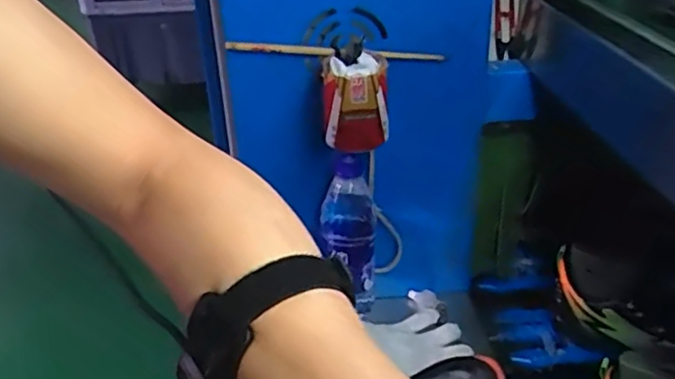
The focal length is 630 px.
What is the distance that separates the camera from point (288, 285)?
290mm

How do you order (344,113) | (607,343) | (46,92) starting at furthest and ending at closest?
(607,343), (344,113), (46,92)

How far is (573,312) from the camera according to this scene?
770 millimetres

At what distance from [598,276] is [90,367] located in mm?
567

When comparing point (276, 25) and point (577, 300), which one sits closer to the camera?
point (577, 300)

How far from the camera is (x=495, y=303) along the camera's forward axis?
83.9 cm

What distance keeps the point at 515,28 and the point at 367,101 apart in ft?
0.683

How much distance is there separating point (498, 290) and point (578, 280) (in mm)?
134

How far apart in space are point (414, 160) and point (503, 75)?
156 millimetres

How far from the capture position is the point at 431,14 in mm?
732

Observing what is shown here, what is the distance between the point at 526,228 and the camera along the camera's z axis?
93.3 cm

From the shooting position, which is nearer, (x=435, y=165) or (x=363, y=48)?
(x=363, y=48)

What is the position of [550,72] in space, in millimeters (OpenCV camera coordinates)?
(217, -119, 643)

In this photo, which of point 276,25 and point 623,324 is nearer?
point 623,324

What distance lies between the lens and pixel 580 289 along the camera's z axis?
30.18 inches

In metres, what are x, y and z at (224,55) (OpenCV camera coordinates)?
(-0.120, -0.141, 0.658)

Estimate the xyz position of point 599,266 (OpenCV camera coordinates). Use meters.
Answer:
(0.309, 0.090, 0.761)

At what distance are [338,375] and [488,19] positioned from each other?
0.538 metres

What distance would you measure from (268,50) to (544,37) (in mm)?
287

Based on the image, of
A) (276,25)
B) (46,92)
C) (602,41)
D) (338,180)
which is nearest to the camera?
(46,92)

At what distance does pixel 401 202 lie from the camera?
80.7 centimetres

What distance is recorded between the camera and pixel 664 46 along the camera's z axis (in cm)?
51.8

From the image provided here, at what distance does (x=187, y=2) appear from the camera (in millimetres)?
2776
